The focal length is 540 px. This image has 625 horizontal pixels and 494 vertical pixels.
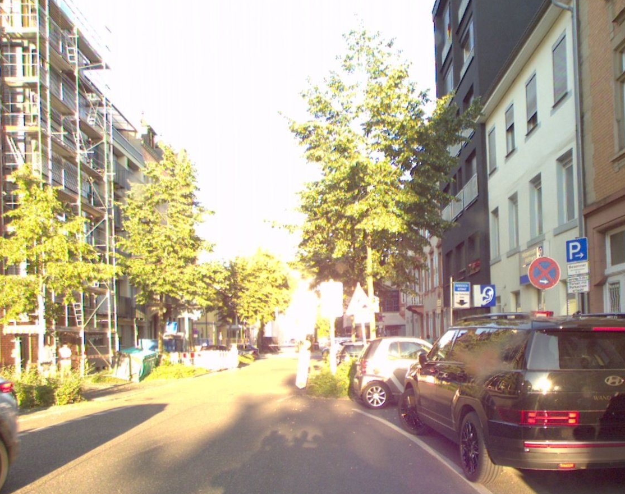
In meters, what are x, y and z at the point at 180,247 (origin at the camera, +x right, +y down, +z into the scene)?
(-6.04, 0.16, 26.25)

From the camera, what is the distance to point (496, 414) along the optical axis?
15.9 feet

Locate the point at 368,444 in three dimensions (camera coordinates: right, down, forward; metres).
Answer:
(0.80, 2.75, 7.31)

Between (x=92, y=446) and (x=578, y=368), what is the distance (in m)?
6.76

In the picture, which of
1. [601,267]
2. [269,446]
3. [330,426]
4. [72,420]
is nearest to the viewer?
[269,446]

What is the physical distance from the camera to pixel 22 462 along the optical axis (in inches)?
227

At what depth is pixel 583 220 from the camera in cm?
1340

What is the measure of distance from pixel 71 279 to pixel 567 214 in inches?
559

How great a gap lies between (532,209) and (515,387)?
1428 centimetres

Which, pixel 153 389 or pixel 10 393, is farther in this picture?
pixel 153 389

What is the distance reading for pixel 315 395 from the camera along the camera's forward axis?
1452cm

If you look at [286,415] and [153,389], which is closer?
[286,415]

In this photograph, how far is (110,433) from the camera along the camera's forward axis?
353 inches

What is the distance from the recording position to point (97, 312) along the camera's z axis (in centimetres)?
3058

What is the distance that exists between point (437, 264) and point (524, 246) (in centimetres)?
1497

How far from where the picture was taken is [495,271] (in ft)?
69.1

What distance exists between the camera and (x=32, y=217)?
1498cm

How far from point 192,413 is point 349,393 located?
4449 mm

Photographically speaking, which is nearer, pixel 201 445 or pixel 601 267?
pixel 201 445

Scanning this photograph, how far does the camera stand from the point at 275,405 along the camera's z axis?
12.3 m

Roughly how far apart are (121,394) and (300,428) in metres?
10.3

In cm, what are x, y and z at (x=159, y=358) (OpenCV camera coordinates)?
(-721, 532, 2603)

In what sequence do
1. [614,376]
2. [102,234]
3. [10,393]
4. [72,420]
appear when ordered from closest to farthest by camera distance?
[614,376] → [10,393] → [72,420] → [102,234]
